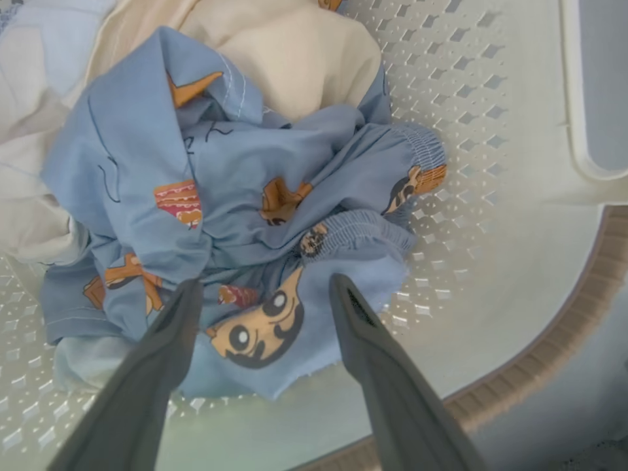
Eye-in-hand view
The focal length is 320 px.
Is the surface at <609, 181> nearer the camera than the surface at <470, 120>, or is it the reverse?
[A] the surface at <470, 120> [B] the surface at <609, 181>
B
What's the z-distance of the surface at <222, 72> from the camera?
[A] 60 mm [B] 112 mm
B
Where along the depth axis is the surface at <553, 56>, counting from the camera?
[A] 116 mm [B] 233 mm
A
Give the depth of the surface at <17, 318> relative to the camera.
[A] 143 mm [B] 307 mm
A
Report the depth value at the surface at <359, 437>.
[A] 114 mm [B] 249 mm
A
